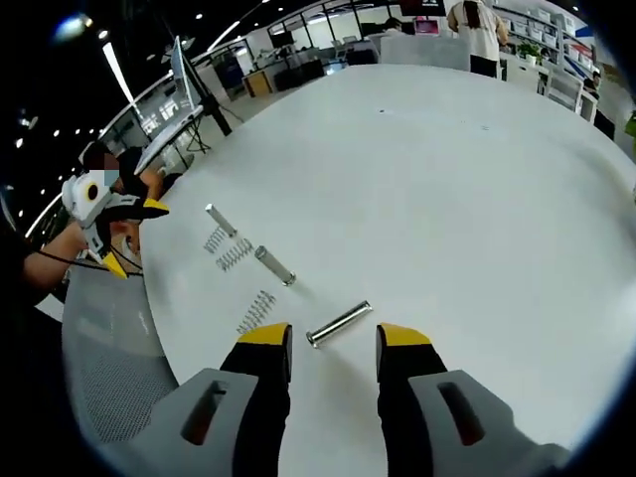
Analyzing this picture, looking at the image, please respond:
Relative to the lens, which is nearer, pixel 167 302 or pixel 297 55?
pixel 167 302

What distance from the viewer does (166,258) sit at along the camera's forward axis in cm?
30.7

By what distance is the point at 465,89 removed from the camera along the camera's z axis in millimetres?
396

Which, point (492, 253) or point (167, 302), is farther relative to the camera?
point (167, 302)

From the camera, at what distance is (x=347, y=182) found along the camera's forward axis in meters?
0.275

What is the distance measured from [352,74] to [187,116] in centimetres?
65.8

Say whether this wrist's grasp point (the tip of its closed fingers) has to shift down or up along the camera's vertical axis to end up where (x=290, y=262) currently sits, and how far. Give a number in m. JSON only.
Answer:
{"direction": "up", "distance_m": 0.031}

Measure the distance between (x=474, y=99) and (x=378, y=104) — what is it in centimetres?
26.2

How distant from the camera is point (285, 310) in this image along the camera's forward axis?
0.631 feet

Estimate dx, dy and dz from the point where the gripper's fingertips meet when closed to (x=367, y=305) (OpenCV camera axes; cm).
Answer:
(2.9, -0.1, 4.5)

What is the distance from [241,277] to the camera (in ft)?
0.758

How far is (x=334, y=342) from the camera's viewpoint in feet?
0.533

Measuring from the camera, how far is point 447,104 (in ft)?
1.154

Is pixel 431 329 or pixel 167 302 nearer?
pixel 431 329

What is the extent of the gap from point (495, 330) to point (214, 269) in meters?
0.324

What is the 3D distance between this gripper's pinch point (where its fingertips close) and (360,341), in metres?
0.047

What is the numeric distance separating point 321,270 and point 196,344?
0.181 m

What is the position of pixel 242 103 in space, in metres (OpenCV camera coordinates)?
(-1.941, -2.979, 3.859)

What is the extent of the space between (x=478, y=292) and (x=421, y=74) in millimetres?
766

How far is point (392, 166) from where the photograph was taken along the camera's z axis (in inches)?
10.63

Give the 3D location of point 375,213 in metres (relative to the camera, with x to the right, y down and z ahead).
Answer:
(0.053, -0.024, 0.231)

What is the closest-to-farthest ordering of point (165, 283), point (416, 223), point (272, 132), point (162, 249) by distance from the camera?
point (416, 223) → point (165, 283) → point (162, 249) → point (272, 132)

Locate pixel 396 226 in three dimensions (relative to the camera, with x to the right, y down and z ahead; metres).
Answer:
(0.071, -0.009, 0.213)

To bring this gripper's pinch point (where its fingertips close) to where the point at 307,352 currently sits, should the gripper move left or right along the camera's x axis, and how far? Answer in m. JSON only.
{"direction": "left", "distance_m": 0.022}

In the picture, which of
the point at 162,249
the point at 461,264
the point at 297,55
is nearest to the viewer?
the point at 461,264

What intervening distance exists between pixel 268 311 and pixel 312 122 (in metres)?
0.412

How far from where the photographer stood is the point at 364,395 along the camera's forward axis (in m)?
0.128
